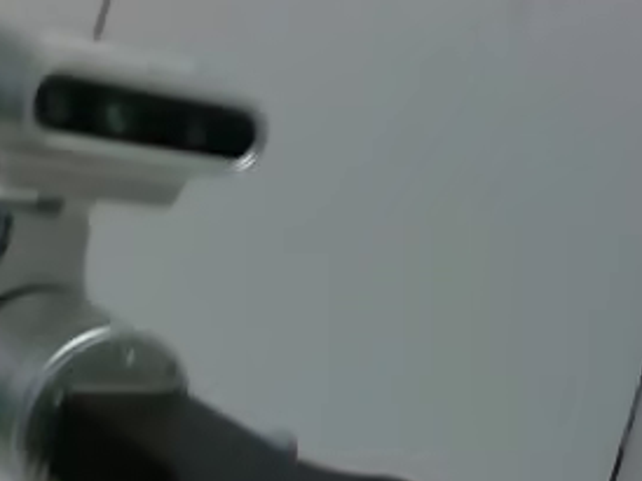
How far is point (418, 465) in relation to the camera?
0.972 metres

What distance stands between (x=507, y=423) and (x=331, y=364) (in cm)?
13.9

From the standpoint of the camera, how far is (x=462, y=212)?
3.157ft

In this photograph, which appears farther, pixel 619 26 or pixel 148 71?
pixel 619 26

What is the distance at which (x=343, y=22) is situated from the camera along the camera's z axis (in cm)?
92.3

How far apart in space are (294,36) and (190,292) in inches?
6.90

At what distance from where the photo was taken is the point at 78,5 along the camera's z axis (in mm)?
874

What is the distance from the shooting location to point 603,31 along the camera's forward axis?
97.7 cm

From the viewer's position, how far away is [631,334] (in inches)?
39.70

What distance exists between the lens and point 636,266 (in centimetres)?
100.4

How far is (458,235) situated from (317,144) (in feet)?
0.385

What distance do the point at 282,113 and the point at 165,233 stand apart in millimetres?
107

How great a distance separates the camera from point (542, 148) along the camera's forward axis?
97.3 centimetres

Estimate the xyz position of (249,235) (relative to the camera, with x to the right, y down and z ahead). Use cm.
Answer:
(-4.6, -0.3, 92.1)

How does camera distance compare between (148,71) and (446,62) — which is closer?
(148,71)

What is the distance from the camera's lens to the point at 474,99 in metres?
0.955

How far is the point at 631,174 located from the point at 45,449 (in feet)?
2.178

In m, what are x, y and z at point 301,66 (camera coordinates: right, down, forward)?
(-0.012, -0.110, 0.918)

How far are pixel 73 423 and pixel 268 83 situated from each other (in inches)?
20.90

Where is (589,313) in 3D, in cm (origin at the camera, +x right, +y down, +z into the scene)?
(19.0, 5.1, 99.8)

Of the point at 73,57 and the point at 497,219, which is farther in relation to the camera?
the point at 497,219
